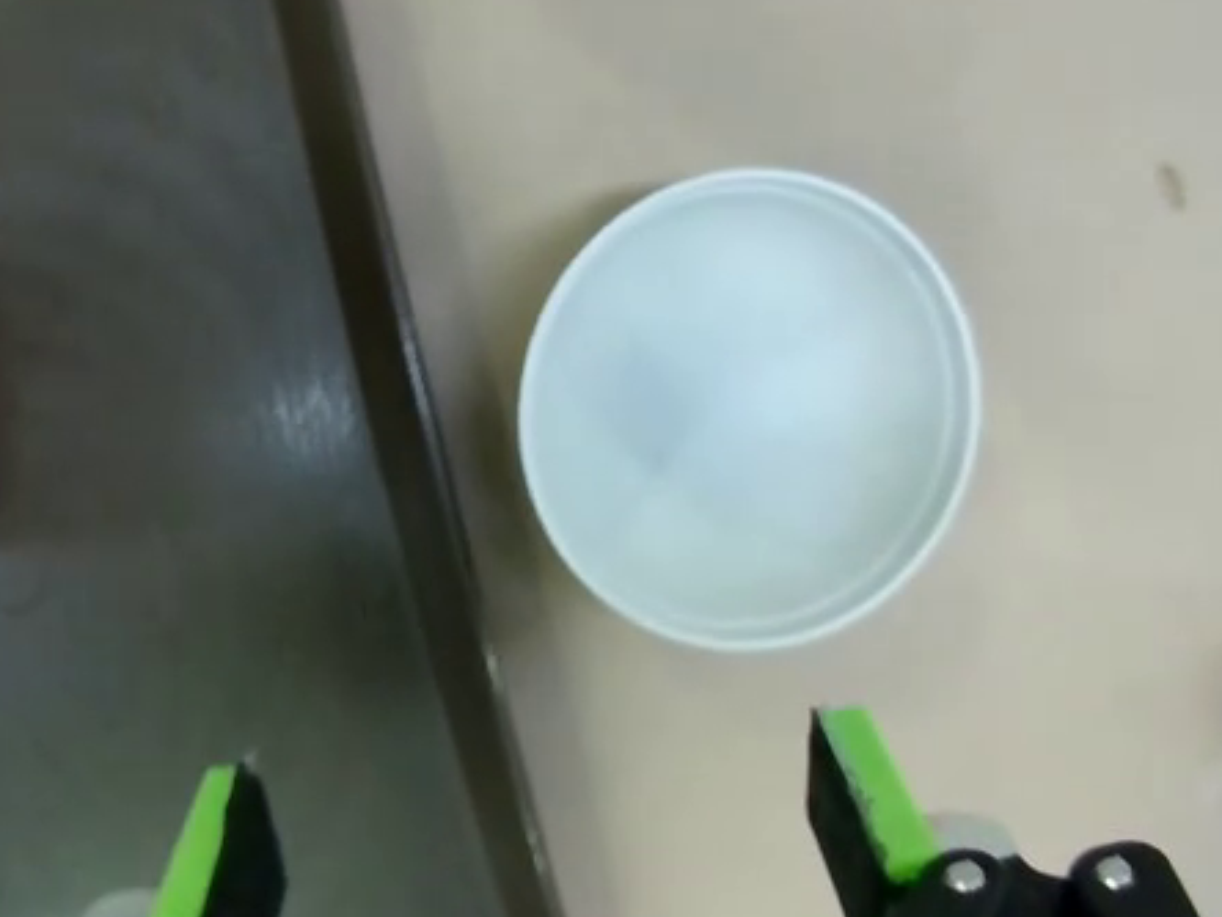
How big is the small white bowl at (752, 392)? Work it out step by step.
Real span ~ 11.1 cm
Opposite edges: (749, 172), (749, 648)
Apparent span = 648 - 172 = 476 px
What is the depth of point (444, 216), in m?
0.263
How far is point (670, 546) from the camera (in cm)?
27.0
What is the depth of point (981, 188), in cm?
27.0
